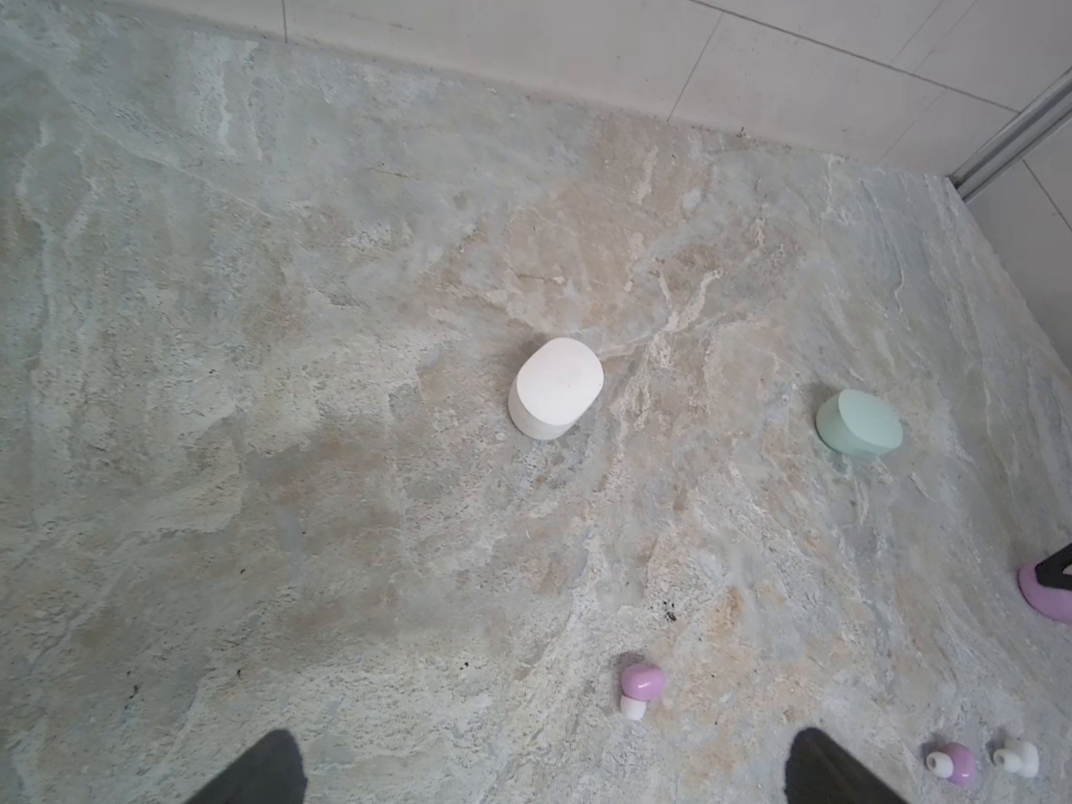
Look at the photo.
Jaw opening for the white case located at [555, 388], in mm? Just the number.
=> 39
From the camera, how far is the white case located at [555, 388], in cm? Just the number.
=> 26.1
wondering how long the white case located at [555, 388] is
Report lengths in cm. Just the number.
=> 5.8
